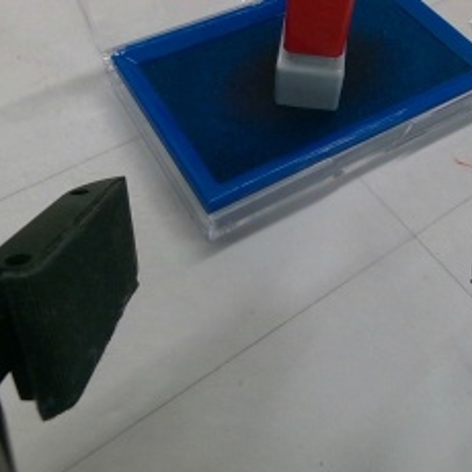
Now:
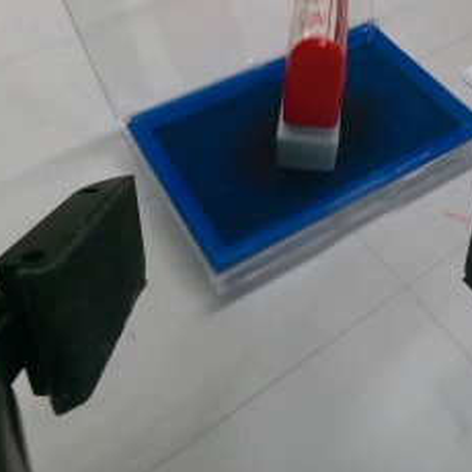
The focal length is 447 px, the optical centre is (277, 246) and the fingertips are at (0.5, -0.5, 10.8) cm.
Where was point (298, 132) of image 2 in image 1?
[300, 64]
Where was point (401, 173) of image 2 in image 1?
[409, 115]
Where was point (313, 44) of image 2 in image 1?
out of view
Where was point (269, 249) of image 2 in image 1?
[267, 191]
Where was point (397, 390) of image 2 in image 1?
[405, 342]
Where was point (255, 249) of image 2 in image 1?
[251, 189]
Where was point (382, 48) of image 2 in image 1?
out of view
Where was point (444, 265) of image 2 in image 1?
[455, 213]
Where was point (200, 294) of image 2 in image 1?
[190, 239]
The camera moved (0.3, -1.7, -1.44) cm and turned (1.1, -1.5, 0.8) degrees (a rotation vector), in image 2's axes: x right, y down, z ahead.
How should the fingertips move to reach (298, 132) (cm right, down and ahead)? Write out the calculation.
In image 1: (300, 64)
Lens distortion: small
Without the rotation = (300, 64) rotated by (-1.1, 1.5, -0.8) degrees = (309, 73)
Shift in y = 73 - 132 = -59 px
Pixels from centre = 73 - 246 = -173 px
Depth = (focal length * move down - pixels from centre * move ahead) / shift = (447 * (-1.7) - (-173) * (-1.44)) / (-59) = (-759.9 - 249.12) / (-59) = -1009.02 / (-59) = 17.1 cm
Right of the camera = (x - centre x) * depth / focal length = (298 - 277) * 17.1 / 447 = 0.8 cm
Down from the camera = (y - centre y) * depth / focal length = (132 - 246) * 17.1 / 447 = -4.4 cm
Offset = (right, down, depth) - fingertips = (0.8, -4.4, 17.1) - (0.5, -0.5, 10.8) = (0.3, -3.9, 6.3) cm
Would closing now pinch that exact spot? no
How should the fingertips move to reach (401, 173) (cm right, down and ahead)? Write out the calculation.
In image 1: (409, 115)
Lens distortion: small
Without the rotation = (409, 115) rotated by (-1.1, 1.5, -0.8) degrees = (419, 121)
Shift in y = 121 - 173 = -52 px
Pixels from centre = 121 - 246 = -125 px
Depth = (focal length * move down - pixels from centre * move ahead) / shift = (447 * (-1.7) - (-125) * (-1.44)) / (-52) = (-759.9 - 180) / (-52) = -939.9 / (-52) = 18.1 cm
Right of the camera = (x - centre x) * depth / focal length = (401 - 277) * 18.1 / 447 = 5.0 cm
Down from the camera = (y - centre y) * depth / focal length = (173 - 246) * 18.1 / 447 = -3.0 cm
Offset = (right, down, depth) - fingertips = (5.0, -3.0, 18.1) - (0.5, -0.5, 10.8) = (4.5, -2.5, 7.3) cm
Would closing now pinch that exact spot? no
